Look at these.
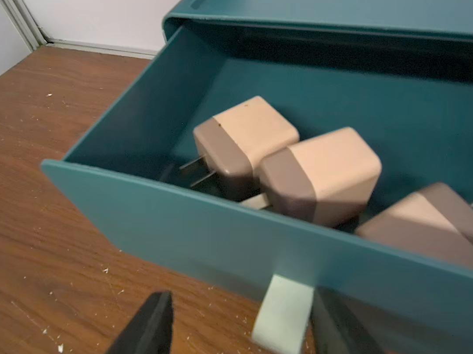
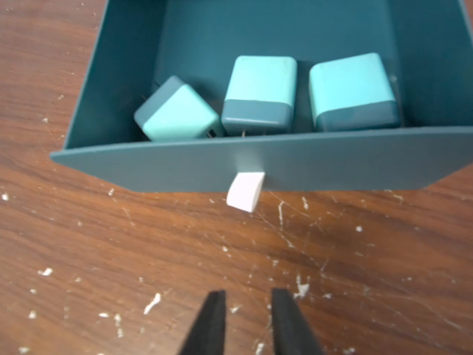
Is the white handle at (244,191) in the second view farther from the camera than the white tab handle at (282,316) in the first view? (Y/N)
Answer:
Y
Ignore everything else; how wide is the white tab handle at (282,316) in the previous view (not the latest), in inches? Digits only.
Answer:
0.6
